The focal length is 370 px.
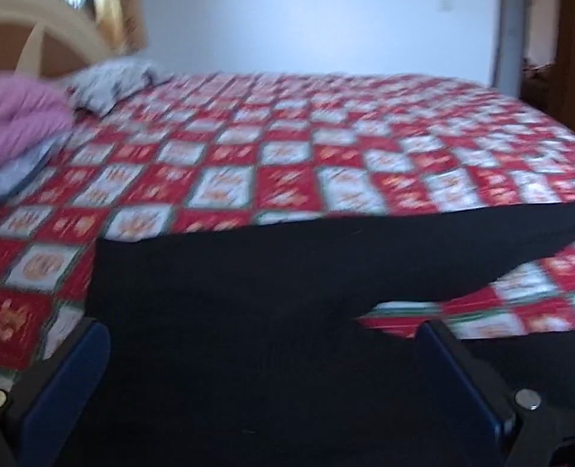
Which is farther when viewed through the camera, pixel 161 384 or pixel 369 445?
pixel 161 384

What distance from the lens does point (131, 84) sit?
3.518 feet

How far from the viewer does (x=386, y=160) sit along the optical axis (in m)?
0.658

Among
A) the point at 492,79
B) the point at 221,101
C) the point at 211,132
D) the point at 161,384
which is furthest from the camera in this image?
the point at 492,79

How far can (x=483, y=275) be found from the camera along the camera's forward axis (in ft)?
1.226

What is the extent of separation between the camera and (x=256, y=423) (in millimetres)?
236

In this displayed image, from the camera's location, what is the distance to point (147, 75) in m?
1.184

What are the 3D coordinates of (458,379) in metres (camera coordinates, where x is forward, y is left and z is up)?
(0.083, -0.045, -0.038)

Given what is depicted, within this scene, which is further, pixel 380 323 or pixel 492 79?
pixel 492 79

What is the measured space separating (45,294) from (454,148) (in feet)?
2.468

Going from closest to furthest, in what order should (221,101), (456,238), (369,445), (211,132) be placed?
(369,445) → (456,238) → (211,132) → (221,101)

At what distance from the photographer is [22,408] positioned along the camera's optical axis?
0.060m

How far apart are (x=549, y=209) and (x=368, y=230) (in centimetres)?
34.6

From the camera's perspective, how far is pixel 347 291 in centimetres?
34.5

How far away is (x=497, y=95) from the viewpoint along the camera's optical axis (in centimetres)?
121.3

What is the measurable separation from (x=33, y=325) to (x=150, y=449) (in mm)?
179

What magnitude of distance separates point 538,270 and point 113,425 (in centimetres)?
46.9

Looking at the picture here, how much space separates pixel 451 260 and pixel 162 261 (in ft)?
1.064

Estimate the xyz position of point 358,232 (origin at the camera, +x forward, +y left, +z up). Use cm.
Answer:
(43.5, -8.6, 0.1)

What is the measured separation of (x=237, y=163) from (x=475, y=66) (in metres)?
2.427

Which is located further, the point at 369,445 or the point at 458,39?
the point at 458,39

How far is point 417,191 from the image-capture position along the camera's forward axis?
1.812ft

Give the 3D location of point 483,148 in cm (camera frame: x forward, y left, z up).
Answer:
(70.0, -43.0, 17.7)
